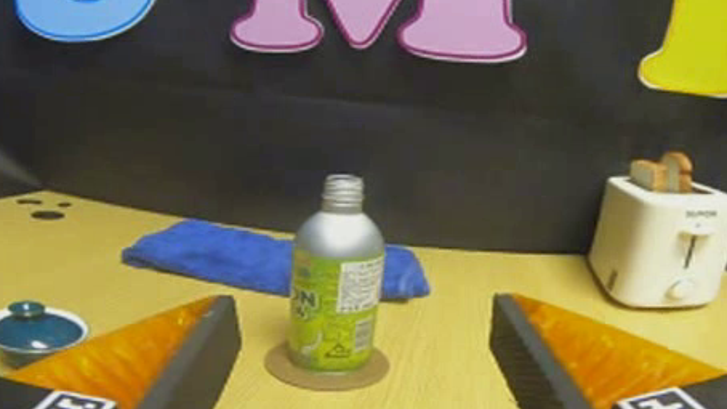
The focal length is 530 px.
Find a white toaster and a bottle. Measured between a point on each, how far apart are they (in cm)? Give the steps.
White toaster: pixel (663, 231), depth ≈ 47.9 cm
Bottle: pixel (337, 252), depth ≈ 34.1 cm
Offset in the image plane ≈ 34.0 cm
Depth offset = 47.9 − 34.1 = 13.8 cm
Straight-line distance = √(offset in the image plane² + depth offset²) = √(34.0² + 13.8²) = 36.7 cm
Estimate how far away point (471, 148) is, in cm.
69.0
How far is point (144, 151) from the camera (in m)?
0.788
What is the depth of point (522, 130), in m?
0.672
